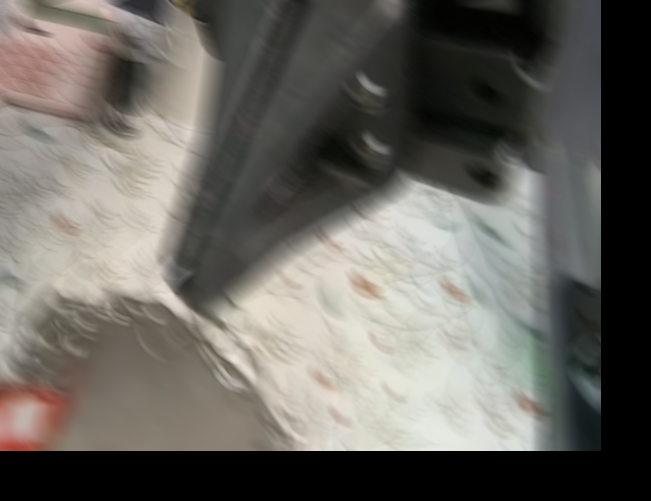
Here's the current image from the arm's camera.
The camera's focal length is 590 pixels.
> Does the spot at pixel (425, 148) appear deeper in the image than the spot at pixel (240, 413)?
Yes.
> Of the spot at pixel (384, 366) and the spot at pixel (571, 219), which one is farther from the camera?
That's the spot at pixel (571, 219).
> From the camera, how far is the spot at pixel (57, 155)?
Somewhere near 19.9 inches.
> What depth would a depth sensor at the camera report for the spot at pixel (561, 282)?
23.4 inches from the camera.
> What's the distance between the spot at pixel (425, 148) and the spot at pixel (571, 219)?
Best guess: 21.1 inches.
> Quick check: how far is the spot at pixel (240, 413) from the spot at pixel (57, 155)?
It's about 16.5 inches.
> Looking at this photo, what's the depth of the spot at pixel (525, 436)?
I'd say 19.0 inches.
